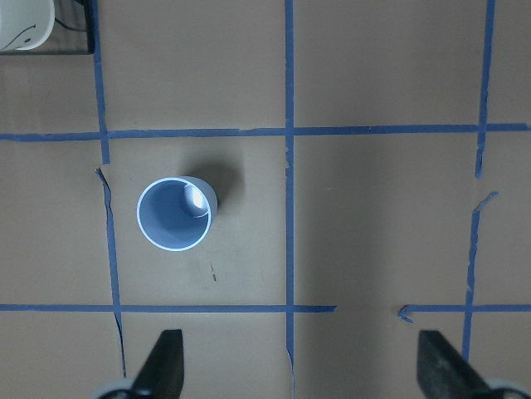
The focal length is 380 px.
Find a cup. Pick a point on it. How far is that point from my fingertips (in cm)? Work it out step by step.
Where the fingertips would meet: at (297, 339), depth ≈ 16.0 cm
Cup: at (177, 207), depth ≈ 49.9 cm
Forward = object depth − fingertip depth = 49.9 − 16.0 = 33.9 cm
Right of the fingertips ≈ -12.9 cm
Down from the fingertips ≈ -4.9 cm
Distance = √(forward² + right² + down²) = √(33.9² + (-12.9)² + (-4.9)²) = 36.6 cm
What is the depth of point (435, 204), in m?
0.495
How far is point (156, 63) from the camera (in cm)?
47.9
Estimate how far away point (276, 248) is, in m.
0.512
